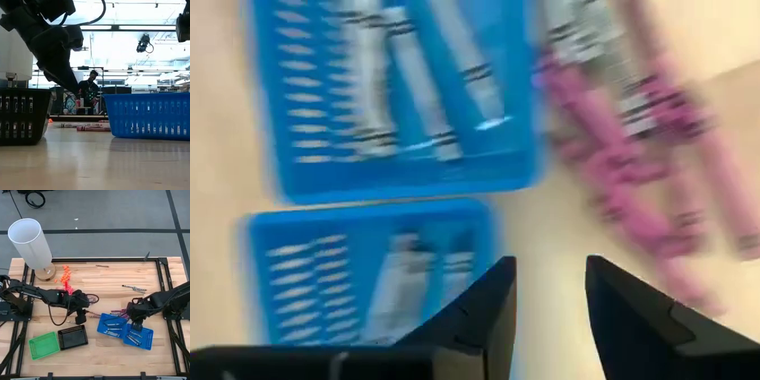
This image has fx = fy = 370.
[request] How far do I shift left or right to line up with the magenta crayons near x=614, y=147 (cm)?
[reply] 3.6 cm to the right
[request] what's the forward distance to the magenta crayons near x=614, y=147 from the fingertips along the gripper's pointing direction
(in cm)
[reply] approximately 8.3 cm
